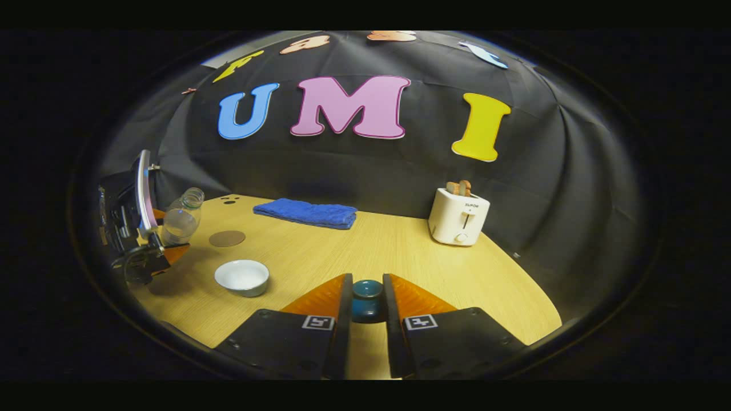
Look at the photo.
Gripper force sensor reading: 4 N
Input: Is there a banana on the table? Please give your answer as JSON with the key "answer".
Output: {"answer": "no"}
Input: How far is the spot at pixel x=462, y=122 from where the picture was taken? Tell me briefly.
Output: The spot at pixel x=462, y=122 sits about 0.388m away.
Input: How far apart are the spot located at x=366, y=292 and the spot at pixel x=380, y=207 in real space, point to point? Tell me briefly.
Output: I get 0.504m.
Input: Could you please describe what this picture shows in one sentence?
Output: A gripper with orange-lined fingers is at a dark teal object on a light table, with a white bowl, a folded blue cloth, a white toaster and a clear bottle nearby, in front of a black backdrop with colourful letters.
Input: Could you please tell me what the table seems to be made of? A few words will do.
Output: Light-coloured wood
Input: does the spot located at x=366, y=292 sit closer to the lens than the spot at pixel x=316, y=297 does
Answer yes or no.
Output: No
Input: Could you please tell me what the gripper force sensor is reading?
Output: The gripper force sensor is reading 4 N.
